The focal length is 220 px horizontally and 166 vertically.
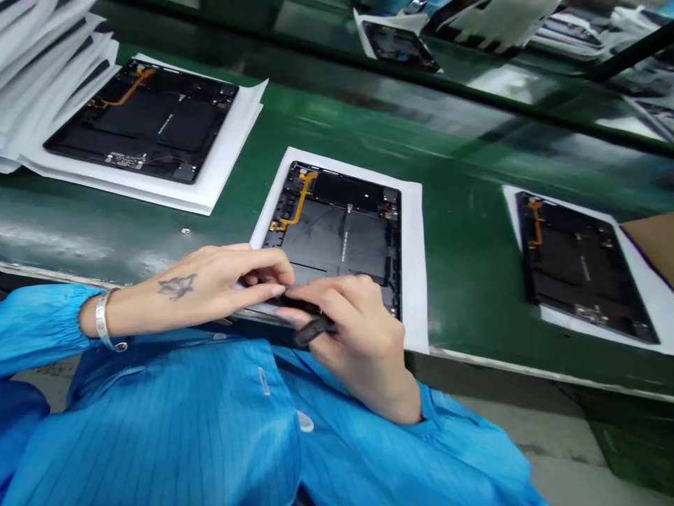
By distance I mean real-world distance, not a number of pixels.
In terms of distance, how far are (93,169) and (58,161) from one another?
35 mm

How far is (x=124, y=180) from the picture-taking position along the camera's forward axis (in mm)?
155

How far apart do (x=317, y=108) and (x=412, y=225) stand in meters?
0.304

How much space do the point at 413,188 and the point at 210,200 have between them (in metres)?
0.281

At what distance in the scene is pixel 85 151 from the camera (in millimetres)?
137

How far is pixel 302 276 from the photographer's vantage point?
0.770 ft

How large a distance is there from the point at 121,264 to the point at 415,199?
0.371m

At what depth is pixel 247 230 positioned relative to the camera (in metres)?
0.225

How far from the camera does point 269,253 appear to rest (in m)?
0.156

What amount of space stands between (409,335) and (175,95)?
17.91 inches

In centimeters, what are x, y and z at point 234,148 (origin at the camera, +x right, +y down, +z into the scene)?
(-10.7, -15.9, 22.9)

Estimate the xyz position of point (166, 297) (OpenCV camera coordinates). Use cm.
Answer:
(-10.0, 3.9, 11.2)

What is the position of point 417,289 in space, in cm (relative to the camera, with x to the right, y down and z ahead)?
(7.4, 5.0, 29.7)

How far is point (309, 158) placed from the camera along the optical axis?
30.7 cm

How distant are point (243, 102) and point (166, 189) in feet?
0.666

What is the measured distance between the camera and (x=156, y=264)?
161mm

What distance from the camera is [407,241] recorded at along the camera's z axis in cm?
32.5

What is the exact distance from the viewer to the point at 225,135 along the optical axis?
0.231 m
